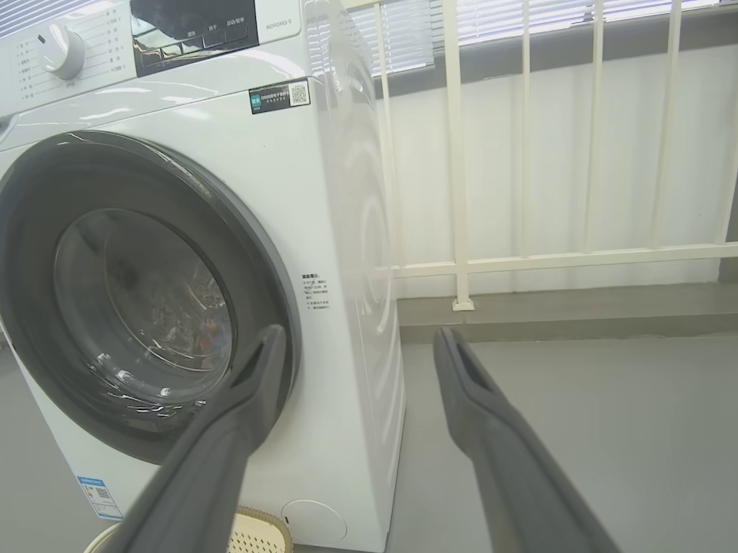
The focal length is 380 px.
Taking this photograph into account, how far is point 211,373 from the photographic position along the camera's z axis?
56.1cm

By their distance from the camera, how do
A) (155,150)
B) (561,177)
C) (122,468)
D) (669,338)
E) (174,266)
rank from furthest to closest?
(561,177), (669,338), (122,468), (174,266), (155,150)

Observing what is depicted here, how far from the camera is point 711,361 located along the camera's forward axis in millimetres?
1017

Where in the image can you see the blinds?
[548, 15]

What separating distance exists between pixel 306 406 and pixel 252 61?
41.8cm

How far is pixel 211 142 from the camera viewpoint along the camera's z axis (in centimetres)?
42.5

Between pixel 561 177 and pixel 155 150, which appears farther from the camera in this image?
pixel 561 177

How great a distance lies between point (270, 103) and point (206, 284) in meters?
0.261

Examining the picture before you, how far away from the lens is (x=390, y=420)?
0.707 meters

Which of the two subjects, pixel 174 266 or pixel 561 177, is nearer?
pixel 174 266

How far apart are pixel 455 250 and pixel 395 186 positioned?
0.310 m

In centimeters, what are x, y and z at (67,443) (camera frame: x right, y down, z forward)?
(-55.5, 30.6, 63.0)

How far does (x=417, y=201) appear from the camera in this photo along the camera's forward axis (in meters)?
1.420

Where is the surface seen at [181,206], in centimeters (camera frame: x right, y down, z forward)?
(-21.3, -7.9, 42.4)

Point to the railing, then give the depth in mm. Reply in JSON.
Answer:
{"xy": [457, 153], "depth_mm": 1261}

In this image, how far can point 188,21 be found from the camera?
400 mm

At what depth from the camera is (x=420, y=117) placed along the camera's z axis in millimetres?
1342

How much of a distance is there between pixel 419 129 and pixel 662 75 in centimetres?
72.9

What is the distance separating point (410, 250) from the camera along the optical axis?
147.4 centimetres
